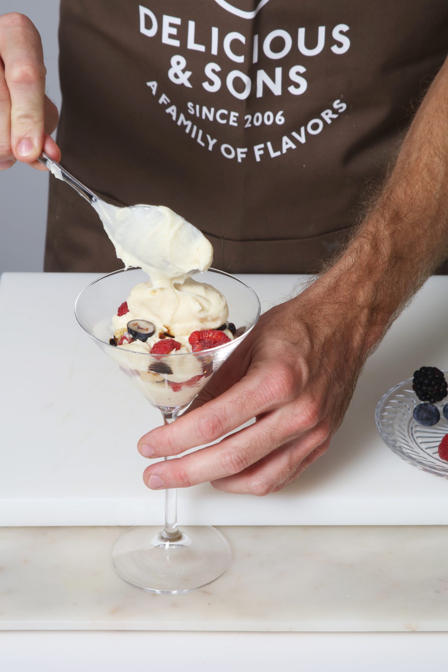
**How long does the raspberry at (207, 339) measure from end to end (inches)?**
0.9

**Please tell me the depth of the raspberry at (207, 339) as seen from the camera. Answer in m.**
0.627

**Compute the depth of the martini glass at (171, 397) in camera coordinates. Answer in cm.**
64.4

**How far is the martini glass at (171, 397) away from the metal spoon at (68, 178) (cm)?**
14.6

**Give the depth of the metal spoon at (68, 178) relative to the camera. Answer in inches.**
26.5

